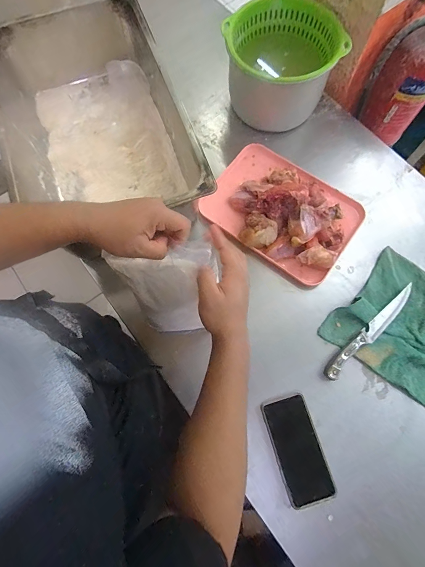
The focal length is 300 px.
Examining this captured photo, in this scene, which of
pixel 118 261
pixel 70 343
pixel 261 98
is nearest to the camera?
pixel 70 343

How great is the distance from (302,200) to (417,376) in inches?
14.97

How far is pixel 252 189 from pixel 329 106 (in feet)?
1.04

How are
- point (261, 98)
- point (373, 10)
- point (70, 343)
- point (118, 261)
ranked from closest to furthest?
point (70, 343) → point (118, 261) → point (373, 10) → point (261, 98)

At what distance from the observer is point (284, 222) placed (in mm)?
596

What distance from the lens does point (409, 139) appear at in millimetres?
1348

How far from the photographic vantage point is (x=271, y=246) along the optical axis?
59.2 cm

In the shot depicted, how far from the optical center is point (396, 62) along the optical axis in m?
0.62

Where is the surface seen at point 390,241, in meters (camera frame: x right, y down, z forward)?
(0.370, -0.088, 0.620)

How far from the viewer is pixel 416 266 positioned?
0.59 meters

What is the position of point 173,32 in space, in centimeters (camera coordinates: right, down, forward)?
(-12.1, -77.1, 91.6)

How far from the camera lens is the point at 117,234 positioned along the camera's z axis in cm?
34.4

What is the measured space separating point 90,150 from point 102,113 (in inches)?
3.32

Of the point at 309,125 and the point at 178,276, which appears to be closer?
the point at 178,276

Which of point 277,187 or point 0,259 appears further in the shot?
point 277,187

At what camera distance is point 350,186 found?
65.2cm

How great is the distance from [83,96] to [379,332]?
2.785 ft

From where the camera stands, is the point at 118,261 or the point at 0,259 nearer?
the point at 0,259

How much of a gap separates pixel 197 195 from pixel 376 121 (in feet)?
1.80

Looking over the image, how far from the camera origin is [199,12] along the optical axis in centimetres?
88.9

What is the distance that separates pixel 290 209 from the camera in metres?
0.59

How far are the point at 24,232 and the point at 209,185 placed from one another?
0.923ft

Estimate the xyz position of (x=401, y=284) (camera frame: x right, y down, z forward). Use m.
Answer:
(0.366, 0.003, 0.577)
